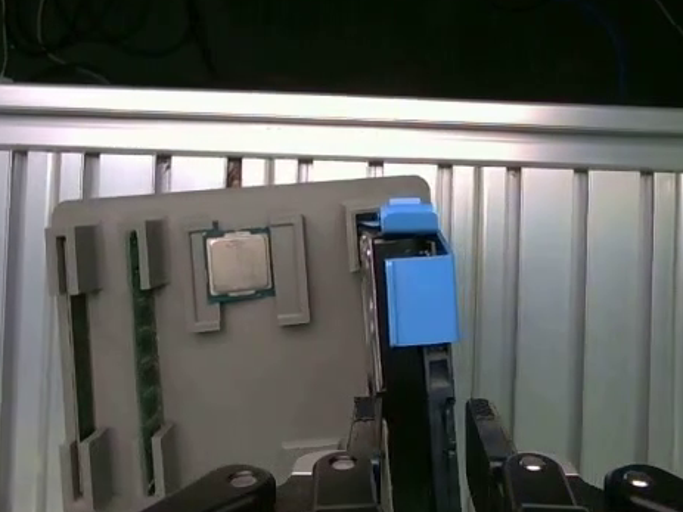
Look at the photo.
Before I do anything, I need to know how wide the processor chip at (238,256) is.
~0.032 m.

